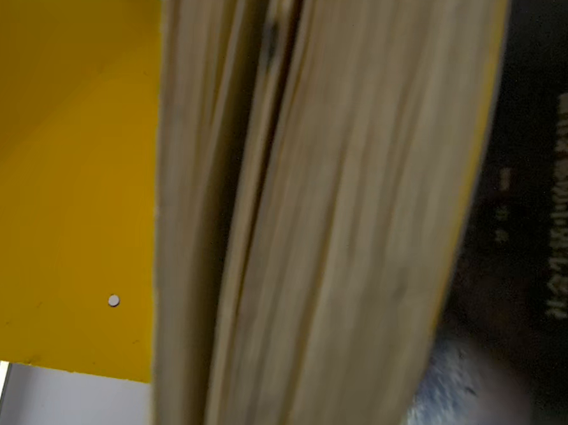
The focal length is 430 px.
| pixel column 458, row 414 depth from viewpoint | 11.8 centimetres |
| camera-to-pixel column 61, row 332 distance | 20.7 centimetres |
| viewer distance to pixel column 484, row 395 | 11.2 centimetres |
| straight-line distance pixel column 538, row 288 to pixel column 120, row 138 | 20.1 centimetres |
